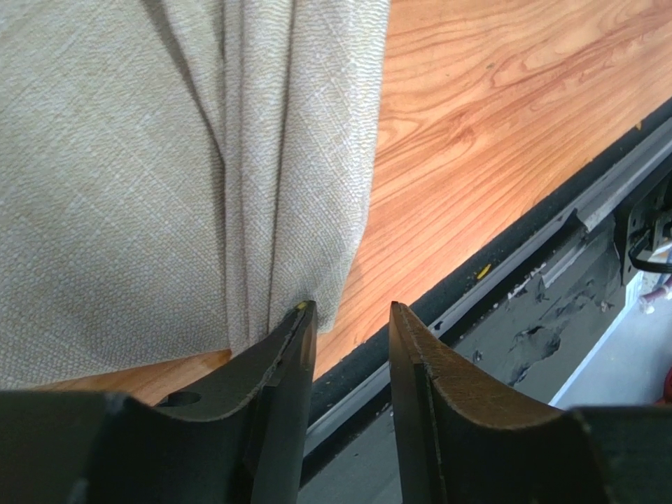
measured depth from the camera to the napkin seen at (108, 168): 108 millimeters
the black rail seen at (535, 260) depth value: 266 millimeters
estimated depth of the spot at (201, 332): 135 millimeters
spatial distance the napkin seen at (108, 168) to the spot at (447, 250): 140 millimeters
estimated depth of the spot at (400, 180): 172 millimeters
